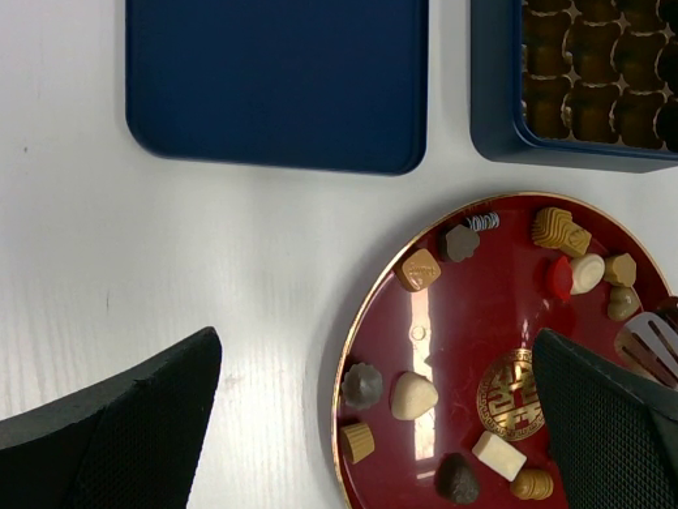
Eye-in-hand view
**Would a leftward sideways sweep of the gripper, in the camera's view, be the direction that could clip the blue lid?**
yes

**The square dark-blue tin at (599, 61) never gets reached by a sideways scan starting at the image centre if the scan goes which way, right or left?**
left

